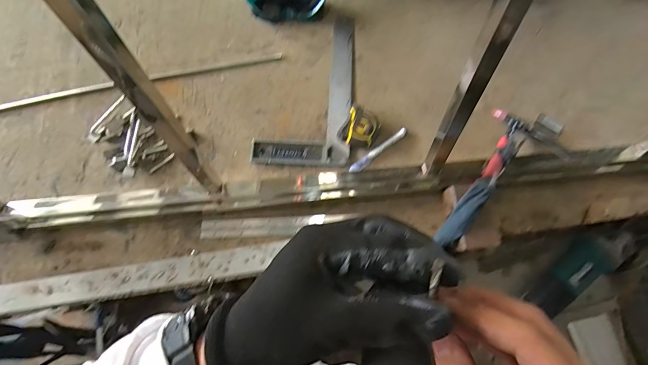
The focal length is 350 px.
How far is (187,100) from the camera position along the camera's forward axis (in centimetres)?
71.6

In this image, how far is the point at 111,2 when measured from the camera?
2.622ft

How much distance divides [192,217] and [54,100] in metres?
0.395

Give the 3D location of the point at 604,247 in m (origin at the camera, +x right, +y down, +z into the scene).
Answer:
(0.540, 0.123, 0.667)

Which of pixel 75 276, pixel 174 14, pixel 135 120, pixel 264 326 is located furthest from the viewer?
pixel 174 14

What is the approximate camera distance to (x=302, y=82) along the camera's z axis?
0.720m

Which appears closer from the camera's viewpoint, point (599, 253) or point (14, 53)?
point (599, 253)

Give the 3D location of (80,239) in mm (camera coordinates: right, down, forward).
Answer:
(-444, 104, 645)

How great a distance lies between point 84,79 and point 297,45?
17.67 inches

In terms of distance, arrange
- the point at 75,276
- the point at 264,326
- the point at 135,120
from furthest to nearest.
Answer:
the point at 135,120 → the point at 75,276 → the point at 264,326

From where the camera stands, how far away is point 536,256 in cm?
72.2

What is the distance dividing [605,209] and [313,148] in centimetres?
54.9

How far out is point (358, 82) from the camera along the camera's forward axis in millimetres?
716

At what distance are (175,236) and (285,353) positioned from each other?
50.1 centimetres

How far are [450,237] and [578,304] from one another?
0.374m

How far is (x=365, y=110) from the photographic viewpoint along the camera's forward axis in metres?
0.669

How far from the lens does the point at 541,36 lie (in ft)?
2.391

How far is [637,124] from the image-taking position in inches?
26.94

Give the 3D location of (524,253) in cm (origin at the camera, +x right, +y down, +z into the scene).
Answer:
(41.7, 14.6, 72.2)

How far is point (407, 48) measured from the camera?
0.730 m

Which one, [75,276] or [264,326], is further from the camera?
[75,276]

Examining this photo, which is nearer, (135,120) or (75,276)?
(75,276)

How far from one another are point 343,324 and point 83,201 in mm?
651
